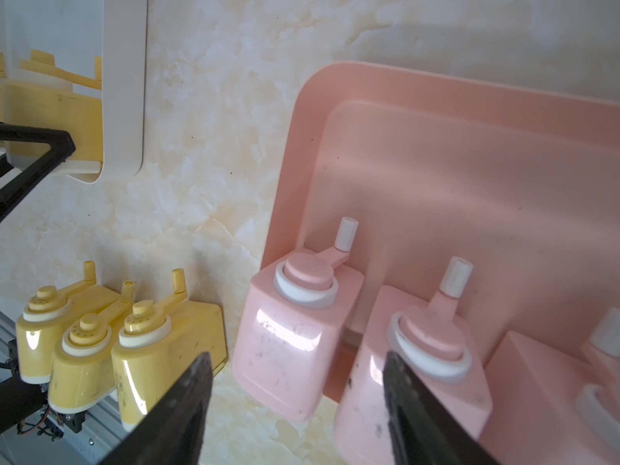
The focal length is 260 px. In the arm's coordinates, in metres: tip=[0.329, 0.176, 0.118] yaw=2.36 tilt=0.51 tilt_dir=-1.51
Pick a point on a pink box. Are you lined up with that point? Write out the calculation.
Pink box: at (498, 180)
Going straight down, the gripper lands at: (322, 331)
Error right in the picture ~ 0.080 m
Error up in the picture ~ 0.067 m
Picture right, in the arm's axes = (cos(yaw), sin(yaw)) = (cos(2.36), sin(2.36)) = (-0.710, 0.704)
Picture up, in the arm's axes = (-sin(yaw), cos(yaw)) = (-0.704, -0.710)
Move = error right * picture right + error up * picture up = 0.080 * (-0.710, 0.704) + 0.067 * (-0.704, -0.710) = (-0.104, 0.009) m
Goal = tip + move = (0.329, 0.176) + (-0.104, 0.009) = (0.225, 0.185) m
Distance to move = sqrt((-0.104)**2 + 0.009**2) = 0.104 m
Lined up (within 0.02 m)? 0.104 >= 0.02, so no
